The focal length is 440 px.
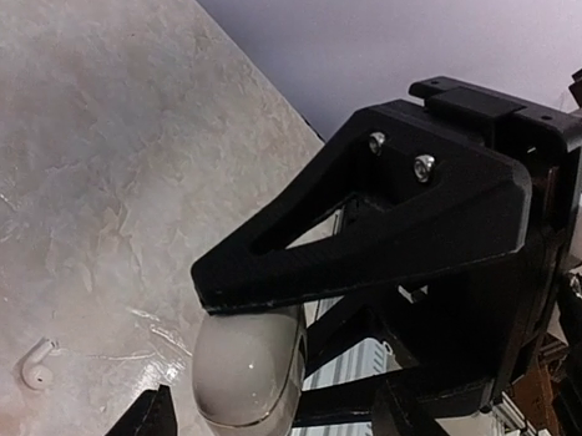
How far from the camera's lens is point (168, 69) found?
17.40 inches

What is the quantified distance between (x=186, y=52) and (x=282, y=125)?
165 millimetres

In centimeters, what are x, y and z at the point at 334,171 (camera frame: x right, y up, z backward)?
(1.2, 1.3, -12.0)

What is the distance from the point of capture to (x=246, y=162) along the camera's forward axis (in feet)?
1.568

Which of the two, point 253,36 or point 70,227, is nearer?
point 70,227

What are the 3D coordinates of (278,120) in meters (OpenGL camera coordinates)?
(-0.016, 0.131, -0.583)

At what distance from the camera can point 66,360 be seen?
23.2cm

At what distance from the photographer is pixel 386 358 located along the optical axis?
1.704 feet

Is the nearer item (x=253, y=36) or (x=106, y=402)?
(x=106, y=402)

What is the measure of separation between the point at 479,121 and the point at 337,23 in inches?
22.84

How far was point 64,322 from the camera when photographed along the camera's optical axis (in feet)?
0.795

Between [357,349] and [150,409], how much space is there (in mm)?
421

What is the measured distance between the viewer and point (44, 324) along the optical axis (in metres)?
0.231

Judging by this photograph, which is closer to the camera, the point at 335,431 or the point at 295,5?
the point at 335,431

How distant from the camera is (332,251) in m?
0.098

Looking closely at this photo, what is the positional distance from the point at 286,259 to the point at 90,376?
0.206 metres

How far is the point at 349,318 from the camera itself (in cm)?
15.4

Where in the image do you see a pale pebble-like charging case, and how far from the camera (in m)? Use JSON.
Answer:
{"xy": [248, 369], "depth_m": 0.096}
